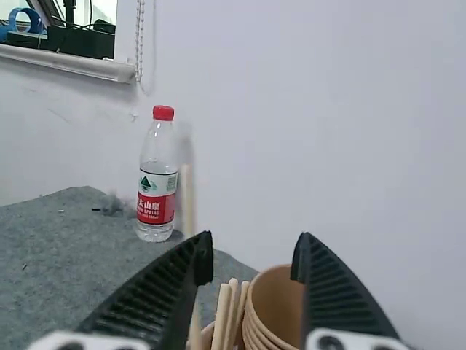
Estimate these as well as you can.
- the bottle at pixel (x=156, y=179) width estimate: 6.4 centimetres.
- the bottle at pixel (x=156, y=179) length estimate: 23.3 centimetres.
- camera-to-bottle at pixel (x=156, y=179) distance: 54.8 centimetres.
